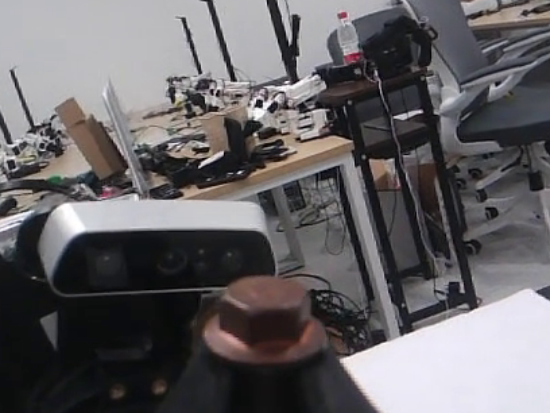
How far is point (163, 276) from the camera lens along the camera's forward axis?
204 millimetres

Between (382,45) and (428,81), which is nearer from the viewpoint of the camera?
(382,45)

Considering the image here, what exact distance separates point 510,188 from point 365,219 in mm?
1371

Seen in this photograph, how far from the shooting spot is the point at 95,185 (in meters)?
2.143

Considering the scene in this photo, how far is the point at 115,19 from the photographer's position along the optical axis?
3.948 m

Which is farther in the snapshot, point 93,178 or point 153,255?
point 93,178

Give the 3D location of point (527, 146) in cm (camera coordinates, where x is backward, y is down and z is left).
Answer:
(-269.7, -24.2, -101.7)

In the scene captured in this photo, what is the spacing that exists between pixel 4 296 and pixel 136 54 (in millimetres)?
3977

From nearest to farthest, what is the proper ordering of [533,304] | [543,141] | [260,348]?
1. [260,348]
2. [533,304]
3. [543,141]

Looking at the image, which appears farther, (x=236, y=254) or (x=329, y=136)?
(x=329, y=136)

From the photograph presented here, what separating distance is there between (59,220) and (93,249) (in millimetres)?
17

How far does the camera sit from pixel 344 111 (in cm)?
204.1

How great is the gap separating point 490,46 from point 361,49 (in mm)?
1202

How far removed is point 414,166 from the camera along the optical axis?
100.40 inches

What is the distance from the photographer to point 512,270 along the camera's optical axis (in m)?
2.471

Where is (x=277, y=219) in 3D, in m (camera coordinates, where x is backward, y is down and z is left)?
(-3.517, 0.068, -0.010)

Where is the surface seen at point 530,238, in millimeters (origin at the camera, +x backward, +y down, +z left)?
(-2679, 126, -1020)

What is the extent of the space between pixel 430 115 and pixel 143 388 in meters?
2.070

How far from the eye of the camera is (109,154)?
214.9 centimetres

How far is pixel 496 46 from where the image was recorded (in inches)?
116.30

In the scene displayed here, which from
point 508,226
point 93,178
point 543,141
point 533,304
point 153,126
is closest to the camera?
point 533,304

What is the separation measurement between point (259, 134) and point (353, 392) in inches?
79.61

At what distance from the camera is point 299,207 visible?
11.768ft
